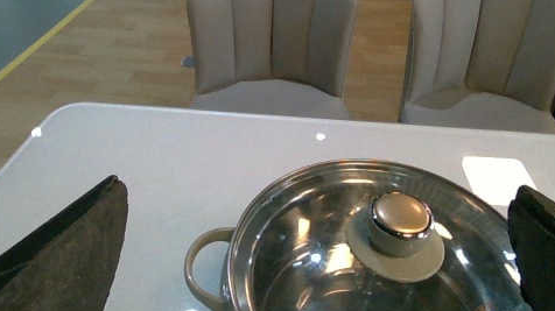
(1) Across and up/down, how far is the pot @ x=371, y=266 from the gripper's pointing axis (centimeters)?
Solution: The gripper should go 5.8 cm to the right and 18.6 cm down.
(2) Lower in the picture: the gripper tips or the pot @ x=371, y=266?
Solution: In the picture, the pot @ x=371, y=266 appears lower than the gripper tips.
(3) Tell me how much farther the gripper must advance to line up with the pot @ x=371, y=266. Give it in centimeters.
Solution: 13.8 cm from the fingertips.
